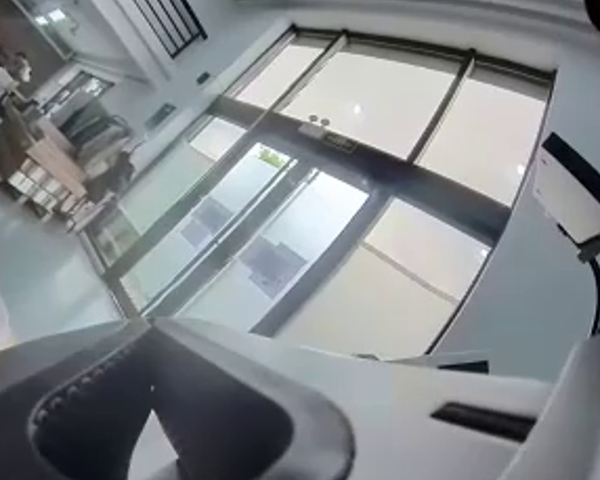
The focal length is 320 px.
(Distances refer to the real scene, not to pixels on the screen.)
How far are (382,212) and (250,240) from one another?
1.093 metres

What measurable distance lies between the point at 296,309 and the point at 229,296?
0.559 m

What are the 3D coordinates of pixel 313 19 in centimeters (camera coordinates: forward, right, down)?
(396.3, 42.6, -297.6)

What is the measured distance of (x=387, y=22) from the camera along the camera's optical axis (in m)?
3.528

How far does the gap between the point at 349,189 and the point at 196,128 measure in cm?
205.4

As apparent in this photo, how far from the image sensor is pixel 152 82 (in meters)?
3.768

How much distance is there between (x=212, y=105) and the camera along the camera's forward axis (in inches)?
146.42

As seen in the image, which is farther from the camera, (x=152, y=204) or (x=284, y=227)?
(x=152, y=204)

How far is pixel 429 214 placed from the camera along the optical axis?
259.1 centimetres

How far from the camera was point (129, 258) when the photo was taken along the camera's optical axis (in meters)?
2.938

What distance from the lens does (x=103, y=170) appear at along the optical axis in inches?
110.62

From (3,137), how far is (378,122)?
3.812m

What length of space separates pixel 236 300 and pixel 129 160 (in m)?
1.895

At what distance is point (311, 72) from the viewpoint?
3.658 meters

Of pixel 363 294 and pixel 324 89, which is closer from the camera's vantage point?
pixel 363 294

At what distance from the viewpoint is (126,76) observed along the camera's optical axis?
3.951m

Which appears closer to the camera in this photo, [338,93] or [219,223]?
[219,223]

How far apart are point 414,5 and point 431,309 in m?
3.178

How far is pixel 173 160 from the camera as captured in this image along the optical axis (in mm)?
3452

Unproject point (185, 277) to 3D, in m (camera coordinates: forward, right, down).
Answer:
(2.749, -0.977, 0.365)

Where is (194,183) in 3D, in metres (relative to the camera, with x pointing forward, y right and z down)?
(3.240, -1.095, -0.589)
